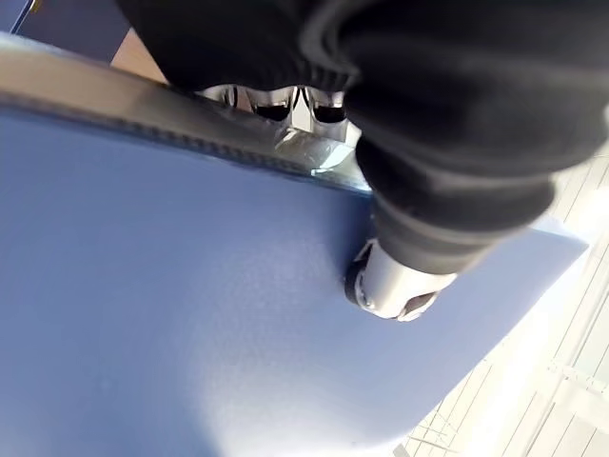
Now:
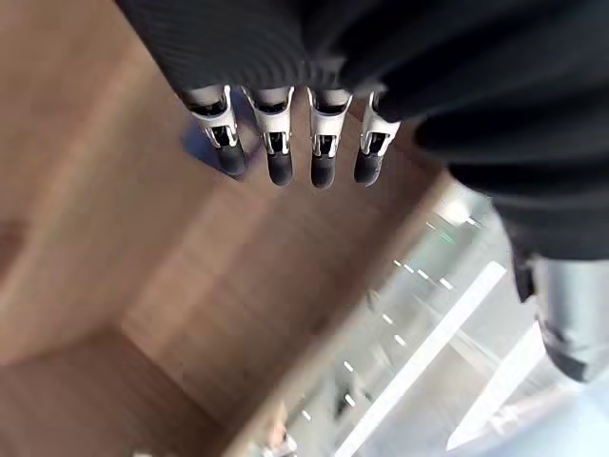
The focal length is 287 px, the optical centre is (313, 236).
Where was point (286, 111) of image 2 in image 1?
moved
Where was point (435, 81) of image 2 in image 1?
on the gripper
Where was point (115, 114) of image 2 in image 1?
out of view
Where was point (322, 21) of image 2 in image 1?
on the gripper
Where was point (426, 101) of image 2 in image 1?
on the gripper
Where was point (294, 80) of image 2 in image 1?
on the gripper
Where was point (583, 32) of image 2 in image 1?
on the gripper
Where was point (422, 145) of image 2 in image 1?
on the gripper
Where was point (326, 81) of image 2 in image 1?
on the gripper
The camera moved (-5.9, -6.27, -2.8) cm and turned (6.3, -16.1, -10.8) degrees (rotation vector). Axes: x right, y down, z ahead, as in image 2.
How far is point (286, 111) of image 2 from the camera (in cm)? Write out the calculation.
Match in image 1: it moved, so can't triangulate
Estimated depth: about 15.6 cm
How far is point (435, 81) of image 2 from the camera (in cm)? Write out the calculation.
Match in image 1: it moves with the camera, so can't triangulate
Estimated depth: about 5.3 cm
